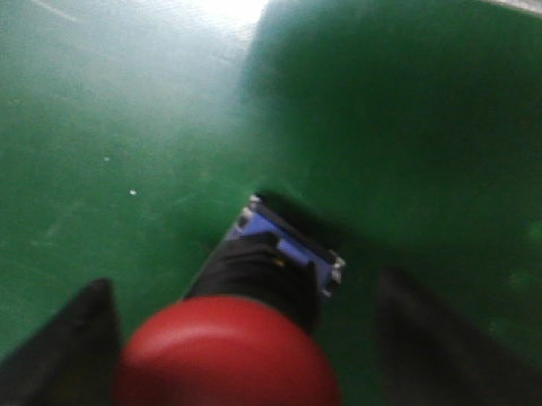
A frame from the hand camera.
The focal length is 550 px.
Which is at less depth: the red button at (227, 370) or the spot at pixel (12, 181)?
red button at (227, 370)
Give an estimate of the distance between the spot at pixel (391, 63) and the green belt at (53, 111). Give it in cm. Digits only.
9.8
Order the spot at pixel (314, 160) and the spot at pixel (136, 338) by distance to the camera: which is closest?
spot at pixel (136, 338)
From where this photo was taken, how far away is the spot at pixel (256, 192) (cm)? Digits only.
16.1
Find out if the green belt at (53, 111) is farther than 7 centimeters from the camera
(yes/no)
yes
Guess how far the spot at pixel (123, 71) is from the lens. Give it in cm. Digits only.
15.6
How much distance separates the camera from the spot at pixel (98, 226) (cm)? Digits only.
16.7
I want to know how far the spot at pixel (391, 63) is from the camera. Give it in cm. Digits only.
15.1
